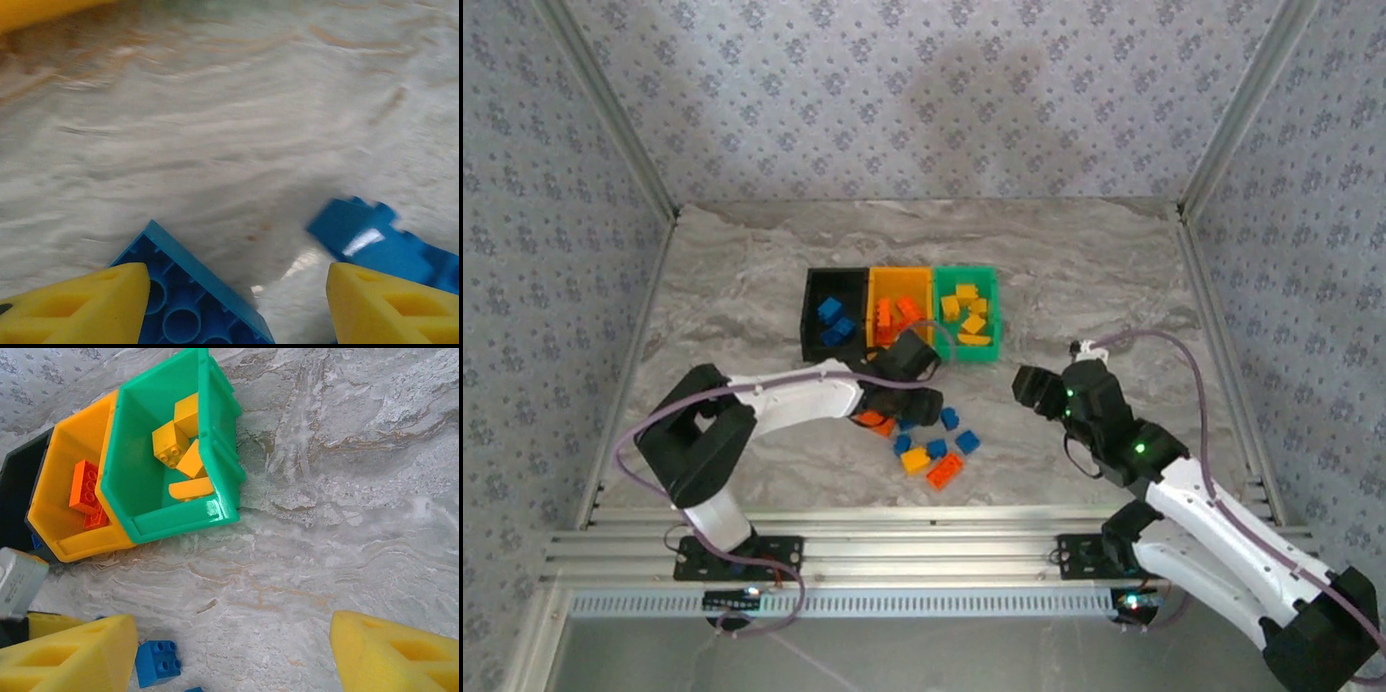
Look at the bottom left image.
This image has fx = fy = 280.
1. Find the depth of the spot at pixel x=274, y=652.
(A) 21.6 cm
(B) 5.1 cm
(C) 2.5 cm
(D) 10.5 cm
A
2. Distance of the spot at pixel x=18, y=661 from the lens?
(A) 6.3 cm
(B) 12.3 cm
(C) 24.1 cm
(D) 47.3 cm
A
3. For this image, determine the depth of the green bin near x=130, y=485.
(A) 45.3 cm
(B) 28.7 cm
B
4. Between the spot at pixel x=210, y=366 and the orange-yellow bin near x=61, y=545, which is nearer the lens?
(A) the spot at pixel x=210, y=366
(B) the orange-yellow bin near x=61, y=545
A
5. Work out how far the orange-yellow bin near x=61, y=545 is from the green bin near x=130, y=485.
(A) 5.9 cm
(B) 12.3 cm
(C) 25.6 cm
B
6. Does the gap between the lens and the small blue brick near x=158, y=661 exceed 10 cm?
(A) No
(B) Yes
B
